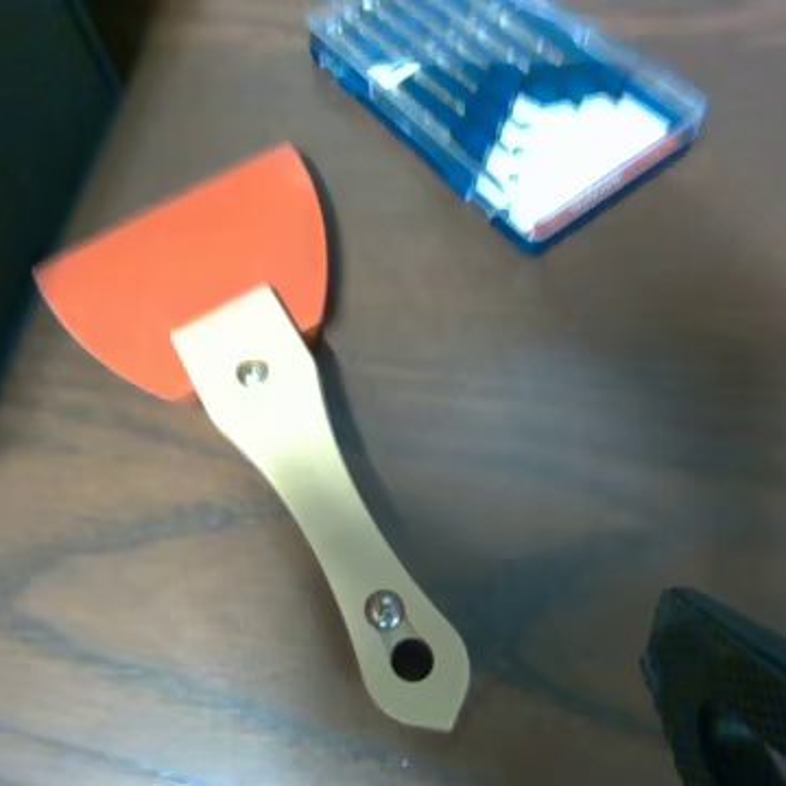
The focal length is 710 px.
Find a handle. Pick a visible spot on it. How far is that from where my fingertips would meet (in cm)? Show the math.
Where the fingertips would meet: pixel (302, 649), depth ≈ 9.5 cm
Handle: pixel (245, 352), depth ≈ 20.8 cm
Ahead = object depth − fingertip depth = 20.8 − 9.5 = 11.3 cm
Right of the fingertips ≈ -1.7 cm
Down from the fingertips ≈ -4.6 cm
Total distance = √(ahead² + right² + down²) = √(11.3² + (-1.7)² + (-4.6)²) = 12.3 cm
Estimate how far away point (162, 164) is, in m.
0.266
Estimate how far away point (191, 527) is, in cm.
20.5
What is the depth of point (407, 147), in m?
0.249
